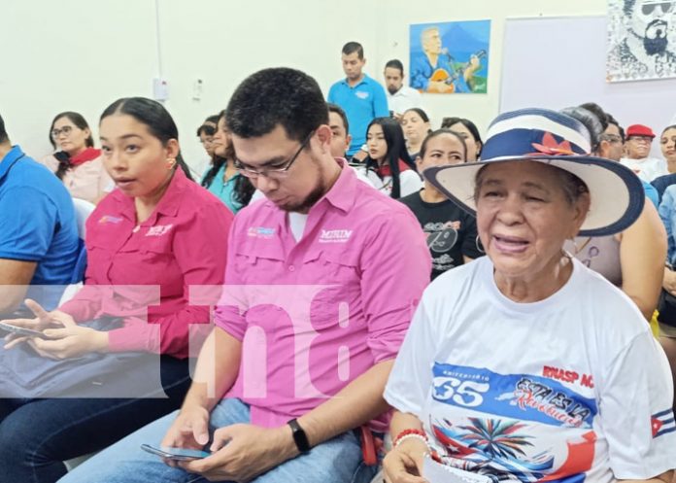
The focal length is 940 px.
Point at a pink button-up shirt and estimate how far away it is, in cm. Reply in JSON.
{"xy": [320, 295], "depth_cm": 193.1}
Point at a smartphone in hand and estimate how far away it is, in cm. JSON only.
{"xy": [176, 453], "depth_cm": 182.2}
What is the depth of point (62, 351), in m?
2.105
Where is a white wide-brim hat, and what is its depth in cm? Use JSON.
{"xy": [553, 152], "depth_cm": 160.1}
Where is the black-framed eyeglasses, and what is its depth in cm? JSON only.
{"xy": [273, 169], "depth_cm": 192.0}
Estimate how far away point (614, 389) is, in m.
1.583
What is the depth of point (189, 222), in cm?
220.3
